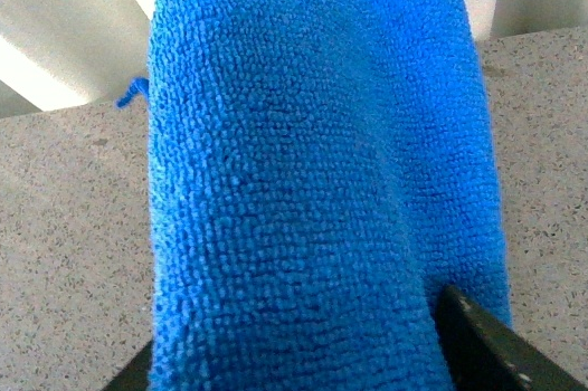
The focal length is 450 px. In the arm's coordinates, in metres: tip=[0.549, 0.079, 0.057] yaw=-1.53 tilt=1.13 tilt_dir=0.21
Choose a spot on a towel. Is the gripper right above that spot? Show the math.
Towel: pixel (305, 215)
Going straight down, the gripper lands at: (321, 302)
Offset right in the image ≈ 0.005 m, ignoring height (the point only appears left of the landing spot because of the viewpoint)
Offset up in the image ≈ 0.002 m
Image right, in the arm's axes = (cos(yaw), sin(yaw)) = (cos(-1.53), sin(-1.53)) = (0.041, -0.999)
Image up, in the arm's axes = (-sin(yaw), cos(yaw)) = (0.999, 0.041)
Move = offset right × image right + offset up × image up = 0.005 × (0.041, -0.999) + 0.002 × (0.999, 0.041) = (0.002, -0.005) m
New position = tip + move = (0.549, 0.079) + (0.002, -0.005) = (0.551, 0.074) m
Distance to move = √(0.002² + (-0.005)²) = 0.005 m
Lined up (within 0.02 m)? 0.005 < 0.02, so yes
